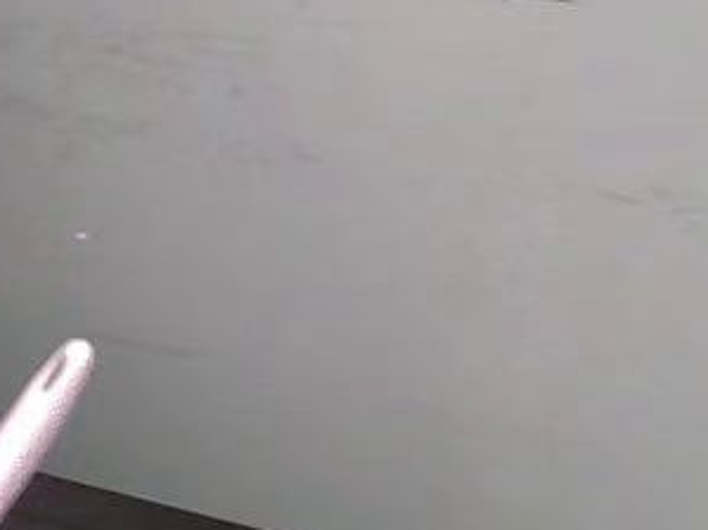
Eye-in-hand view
**Question:** Can you tell how far the spot at (264, 124) is from the camera?
A. 0.72 m
B. 0.35 m
**Answer:** A. 0.72 m

**Question:** Depth of the spot at (145, 48) from the viewer?
A. 0.73 m
B. 0.38 m
**Answer:** A. 0.73 m

**Question:** Depth estimate for the spot at (488, 429), please.
A. 0.35 m
B. 0.75 m
**Answer:** B. 0.75 m

**Question:** Can you tell how far the spot at (543, 521) is from the camera?
A. 1.51 m
B. 0.76 m
C. 0.39 m
**Answer:** B. 0.76 m

**Question:** At what distance from the camera does the spot at (515, 313) appear?
A. 1.29 m
B. 2.31 m
C. 0.40 m
D. 0.72 m
**Answer:** D. 0.72 m

